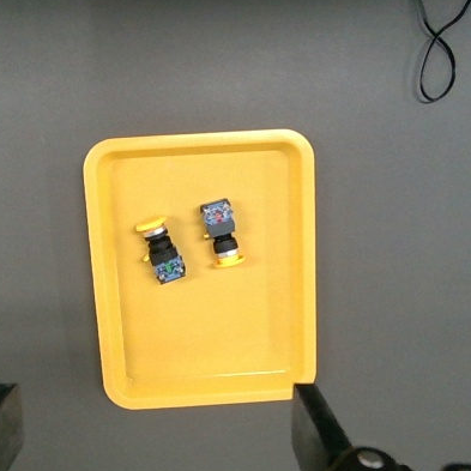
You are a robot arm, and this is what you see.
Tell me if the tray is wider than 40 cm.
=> No
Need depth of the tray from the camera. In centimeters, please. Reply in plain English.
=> Maybe 59.6 cm.
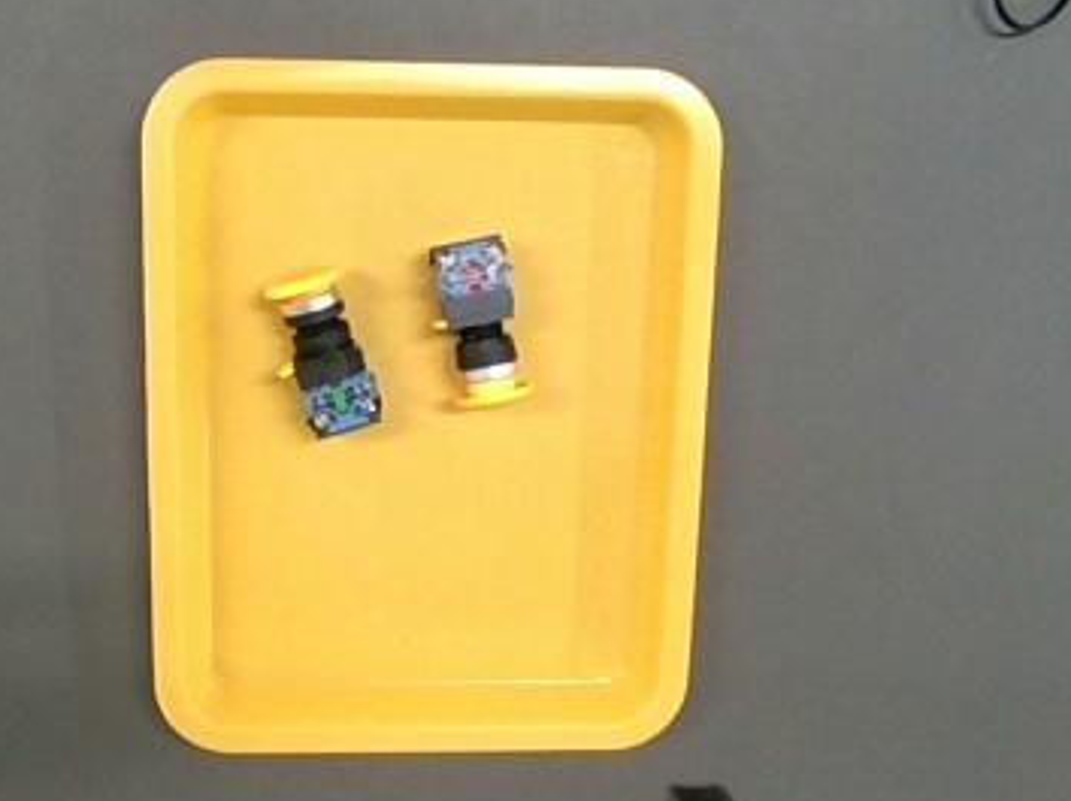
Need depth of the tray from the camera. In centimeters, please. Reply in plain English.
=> Maybe 60.0 cm.
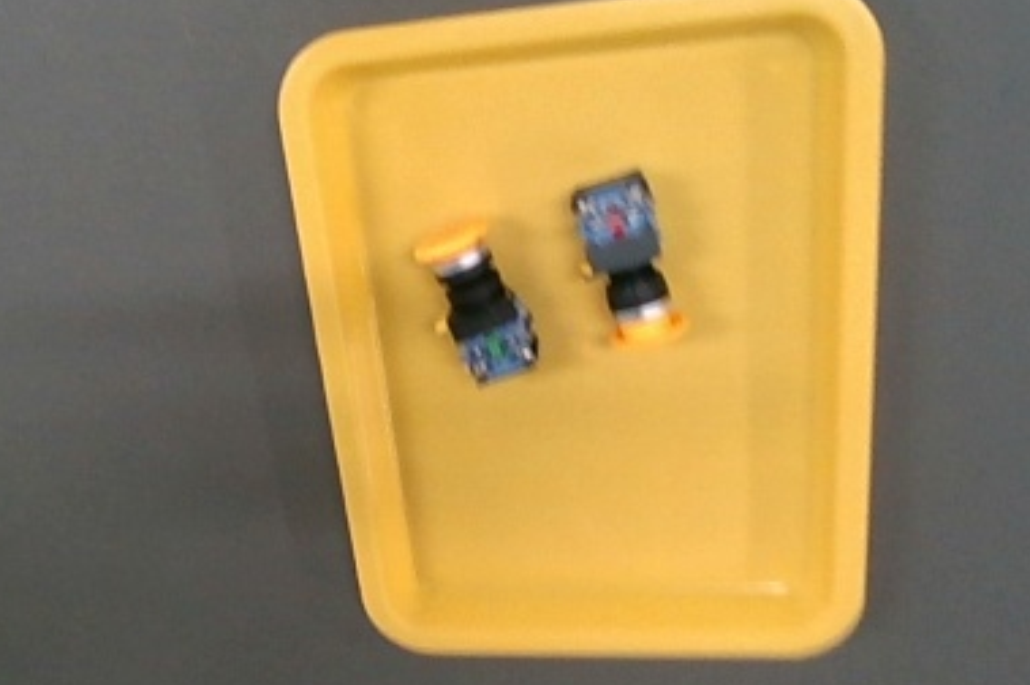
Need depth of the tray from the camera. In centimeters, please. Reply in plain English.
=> Maybe 56.6 cm.
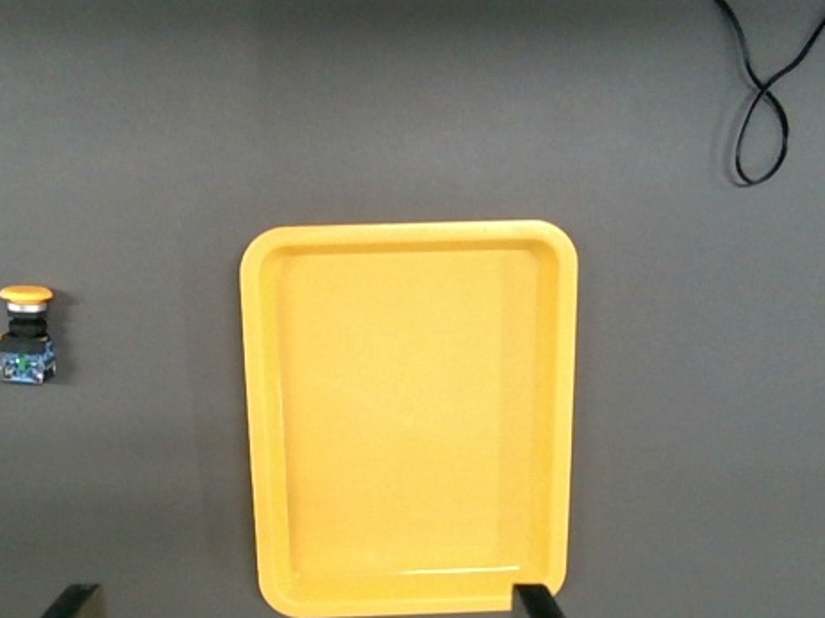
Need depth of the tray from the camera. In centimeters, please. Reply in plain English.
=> Maybe 58.0 cm.
